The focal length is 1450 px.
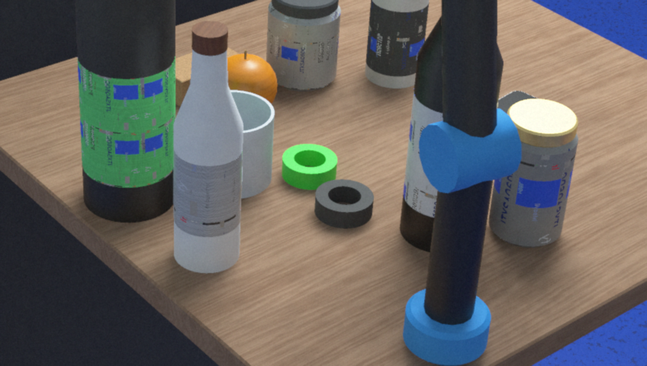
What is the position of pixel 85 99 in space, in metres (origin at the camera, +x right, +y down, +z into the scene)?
(-0.215, -0.075, 1.306)

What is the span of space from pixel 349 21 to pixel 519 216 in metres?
0.474

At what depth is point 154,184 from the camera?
4.422 feet

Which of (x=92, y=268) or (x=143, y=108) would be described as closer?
(x=143, y=108)

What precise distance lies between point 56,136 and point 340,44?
1.223 feet

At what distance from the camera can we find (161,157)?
1.338m

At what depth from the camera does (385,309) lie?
50.14 inches

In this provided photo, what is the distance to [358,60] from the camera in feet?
5.412

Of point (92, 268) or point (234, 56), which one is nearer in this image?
point (234, 56)

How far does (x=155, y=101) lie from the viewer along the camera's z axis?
129.9cm

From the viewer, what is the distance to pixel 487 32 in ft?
3.537

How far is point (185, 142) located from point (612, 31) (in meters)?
2.598

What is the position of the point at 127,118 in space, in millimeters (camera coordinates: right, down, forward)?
(-175, -58, 1297)

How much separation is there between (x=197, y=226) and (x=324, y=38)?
1.160 ft

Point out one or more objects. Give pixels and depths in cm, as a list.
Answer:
- jar (538, 176): 131.1 cm

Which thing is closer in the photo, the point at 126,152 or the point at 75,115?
the point at 126,152

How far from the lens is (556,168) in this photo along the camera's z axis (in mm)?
1310

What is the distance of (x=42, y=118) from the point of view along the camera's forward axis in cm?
150.7
